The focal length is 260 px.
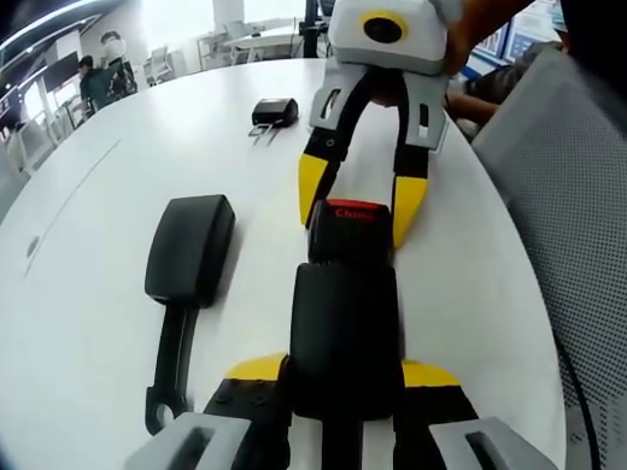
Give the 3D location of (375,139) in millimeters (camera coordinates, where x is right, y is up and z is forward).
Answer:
(66, 105, 259)

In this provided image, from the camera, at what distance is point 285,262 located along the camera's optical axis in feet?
0.54

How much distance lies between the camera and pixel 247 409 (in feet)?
0.22

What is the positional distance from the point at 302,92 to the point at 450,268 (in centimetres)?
35.4

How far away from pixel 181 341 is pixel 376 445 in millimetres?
121

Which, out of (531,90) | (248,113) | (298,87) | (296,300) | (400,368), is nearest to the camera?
(400,368)

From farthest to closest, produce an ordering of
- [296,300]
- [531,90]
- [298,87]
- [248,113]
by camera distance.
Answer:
1. [298,87]
2. [248,113]
3. [531,90]
4. [296,300]

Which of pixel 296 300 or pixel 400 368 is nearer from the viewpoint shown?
pixel 400 368

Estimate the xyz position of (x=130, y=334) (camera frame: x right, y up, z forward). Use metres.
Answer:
(-0.128, -0.067, 0.133)

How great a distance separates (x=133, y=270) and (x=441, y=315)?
0.738 ft

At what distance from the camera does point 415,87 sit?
14.7cm

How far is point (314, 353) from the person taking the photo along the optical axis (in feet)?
0.31

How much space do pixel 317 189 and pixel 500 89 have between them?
0.73m

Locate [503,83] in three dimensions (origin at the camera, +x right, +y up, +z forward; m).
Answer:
(0.529, 0.445, 0.483)

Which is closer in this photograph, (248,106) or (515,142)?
(515,142)

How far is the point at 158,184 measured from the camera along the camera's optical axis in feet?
0.76

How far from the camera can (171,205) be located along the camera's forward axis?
162 millimetres

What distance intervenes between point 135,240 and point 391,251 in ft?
0.69

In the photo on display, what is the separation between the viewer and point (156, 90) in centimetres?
56.2

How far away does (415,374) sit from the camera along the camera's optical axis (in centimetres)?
8.5

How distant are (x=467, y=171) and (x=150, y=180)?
1.123ft

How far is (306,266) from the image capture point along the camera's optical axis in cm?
11.9
